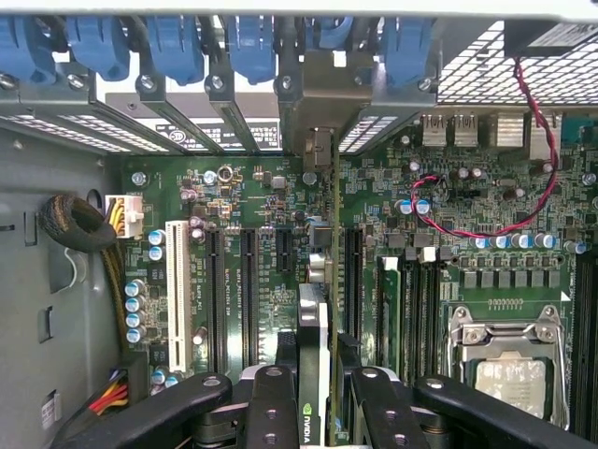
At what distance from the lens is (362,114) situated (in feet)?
0.390

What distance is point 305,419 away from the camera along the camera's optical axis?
13.6cm

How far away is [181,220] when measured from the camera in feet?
0.707

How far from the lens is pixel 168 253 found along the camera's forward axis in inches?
8.13

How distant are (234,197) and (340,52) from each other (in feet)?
0.419

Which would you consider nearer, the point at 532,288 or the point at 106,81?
the point at 106,81

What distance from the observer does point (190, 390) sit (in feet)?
0.307

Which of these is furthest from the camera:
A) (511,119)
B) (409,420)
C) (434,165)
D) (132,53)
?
(434,165)

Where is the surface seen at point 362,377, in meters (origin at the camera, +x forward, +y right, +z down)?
(0.103, 0.018, 0.042)

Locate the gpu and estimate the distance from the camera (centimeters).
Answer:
(314, 327), 13.0 centimeters

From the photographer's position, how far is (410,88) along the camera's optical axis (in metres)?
0.108

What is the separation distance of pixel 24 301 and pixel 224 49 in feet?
0.420

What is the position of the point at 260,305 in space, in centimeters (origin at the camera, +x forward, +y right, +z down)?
(22.1, -2.3, 4.6)

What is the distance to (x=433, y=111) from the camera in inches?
7.61

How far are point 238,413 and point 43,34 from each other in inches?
4.41

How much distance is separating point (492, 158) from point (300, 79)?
161 millimetres

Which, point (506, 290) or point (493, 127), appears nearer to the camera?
point (493, 127)

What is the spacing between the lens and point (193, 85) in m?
0.107
